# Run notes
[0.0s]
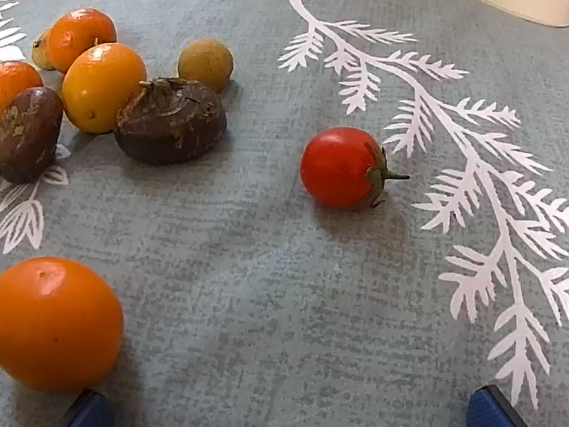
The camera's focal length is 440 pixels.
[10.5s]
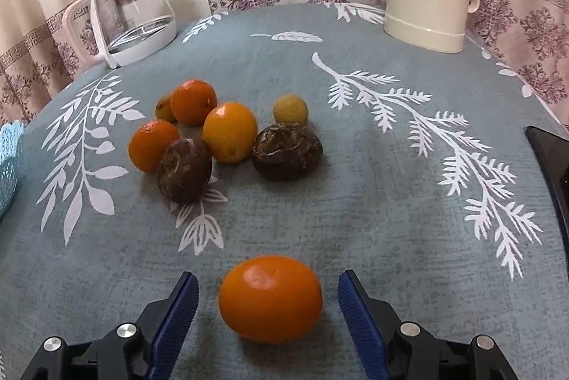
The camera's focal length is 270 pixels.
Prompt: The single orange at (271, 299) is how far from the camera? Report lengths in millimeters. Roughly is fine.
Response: 93

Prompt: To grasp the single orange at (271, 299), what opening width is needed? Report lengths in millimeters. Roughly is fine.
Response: 41

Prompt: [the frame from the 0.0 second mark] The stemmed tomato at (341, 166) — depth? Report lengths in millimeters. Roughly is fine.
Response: 131

